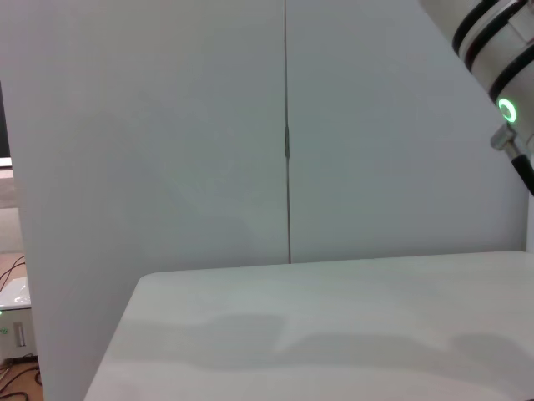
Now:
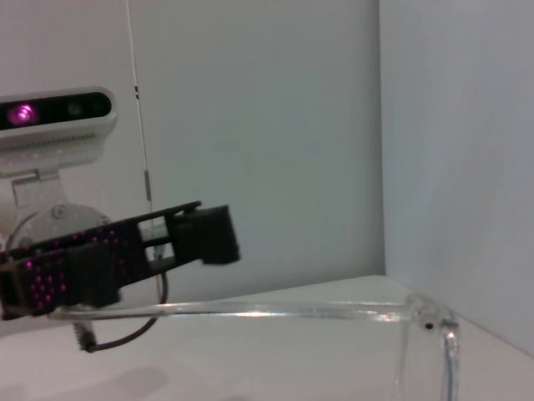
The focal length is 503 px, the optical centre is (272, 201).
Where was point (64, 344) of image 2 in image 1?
[208, 284]
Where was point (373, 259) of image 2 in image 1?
[512, 233]
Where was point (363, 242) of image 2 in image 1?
[502, 214]
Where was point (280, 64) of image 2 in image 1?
[428, 21]
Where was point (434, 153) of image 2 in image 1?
out of view
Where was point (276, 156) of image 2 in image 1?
[416, 117]
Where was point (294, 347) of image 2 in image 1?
[436, 305]
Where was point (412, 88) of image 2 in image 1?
out of view
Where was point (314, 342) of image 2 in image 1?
[458, 303]
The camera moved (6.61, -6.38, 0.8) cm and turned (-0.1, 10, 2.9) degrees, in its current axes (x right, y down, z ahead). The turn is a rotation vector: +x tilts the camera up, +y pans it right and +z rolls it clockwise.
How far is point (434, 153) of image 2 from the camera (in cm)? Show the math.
In image 1: out of view, so can't triangulate
Depth by eye ≈ 67.2 cm
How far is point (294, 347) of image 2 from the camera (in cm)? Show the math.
In image 1: (436, 305)
Lens distortion: small
With the camera's turn undone = (436, 305) rotated by (0.1, -10, -2.9) degrees = (348, 294)
Shift in x = 348 - 294 = 54 px
Pixels from centre = 348 - 272 = 76 px
Depth = (focal length × move right - pixels from centre × move ahead) / shift = (503 × 6.61 - 76 × 0.8) / 54 = (3324.83 - 60.8) / 54 = 3264.03 / 54 = 60.4 cm
